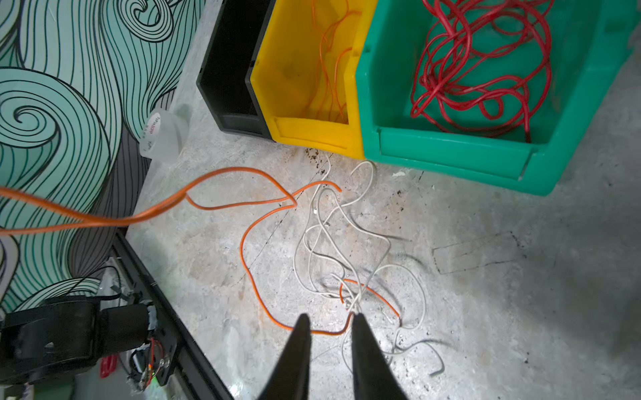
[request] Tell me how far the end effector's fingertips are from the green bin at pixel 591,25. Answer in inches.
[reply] 6.8
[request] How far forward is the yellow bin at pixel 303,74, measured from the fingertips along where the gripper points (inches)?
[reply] 9.1
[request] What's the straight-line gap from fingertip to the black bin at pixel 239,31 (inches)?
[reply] 14.2
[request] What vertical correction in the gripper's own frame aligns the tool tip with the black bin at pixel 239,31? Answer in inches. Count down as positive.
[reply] -5.5
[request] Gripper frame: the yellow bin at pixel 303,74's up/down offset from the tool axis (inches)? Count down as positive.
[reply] -3.5
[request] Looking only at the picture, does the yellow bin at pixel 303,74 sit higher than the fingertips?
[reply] yes
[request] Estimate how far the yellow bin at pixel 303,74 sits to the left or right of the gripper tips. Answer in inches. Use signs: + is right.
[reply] -1.0
